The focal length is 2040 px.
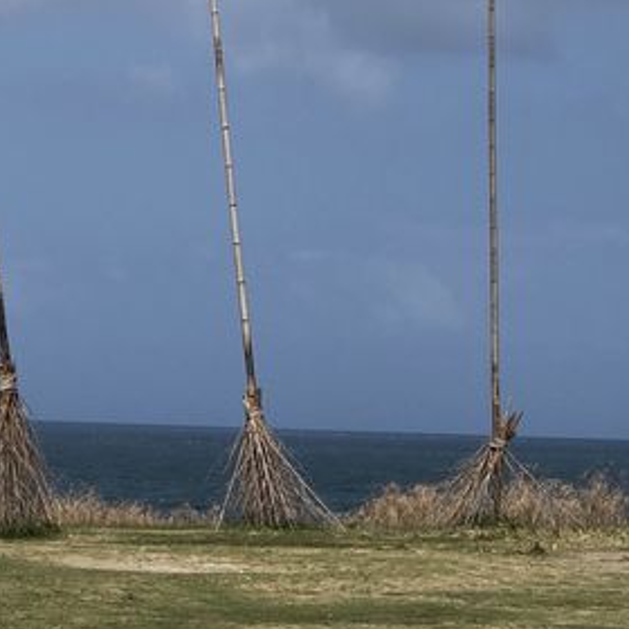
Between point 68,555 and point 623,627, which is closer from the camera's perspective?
point 623,627

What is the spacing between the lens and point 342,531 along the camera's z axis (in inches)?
886

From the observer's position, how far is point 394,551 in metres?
19.4

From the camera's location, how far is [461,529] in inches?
911

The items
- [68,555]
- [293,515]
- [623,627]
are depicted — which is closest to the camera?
[623,627]

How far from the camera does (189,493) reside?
7327 cm

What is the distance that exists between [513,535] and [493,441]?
171 centimetres

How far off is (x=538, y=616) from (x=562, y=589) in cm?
195

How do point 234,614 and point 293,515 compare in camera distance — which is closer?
point 234,614

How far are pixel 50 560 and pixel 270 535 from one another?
414 cm

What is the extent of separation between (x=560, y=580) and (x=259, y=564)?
2618mm

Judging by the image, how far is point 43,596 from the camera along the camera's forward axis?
14.3 meters

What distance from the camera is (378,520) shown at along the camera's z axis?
24779 millimetres

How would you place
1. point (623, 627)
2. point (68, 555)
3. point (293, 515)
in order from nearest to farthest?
point (623, 627), point (68, 555), point (293, 515)

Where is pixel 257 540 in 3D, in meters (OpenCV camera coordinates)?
(-0.58, 2.29, 20.99)

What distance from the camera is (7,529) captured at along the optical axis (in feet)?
66.7

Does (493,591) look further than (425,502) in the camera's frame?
No

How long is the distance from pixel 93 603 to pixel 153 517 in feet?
35.7

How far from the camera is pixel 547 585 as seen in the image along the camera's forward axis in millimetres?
16092

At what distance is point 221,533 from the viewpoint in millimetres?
21979

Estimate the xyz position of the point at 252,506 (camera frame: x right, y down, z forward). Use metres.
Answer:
(-0.68, 2.10, 22.60)

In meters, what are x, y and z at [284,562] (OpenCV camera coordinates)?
(-0.26, 2.13, 17.72)

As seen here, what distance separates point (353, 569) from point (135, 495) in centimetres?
5368
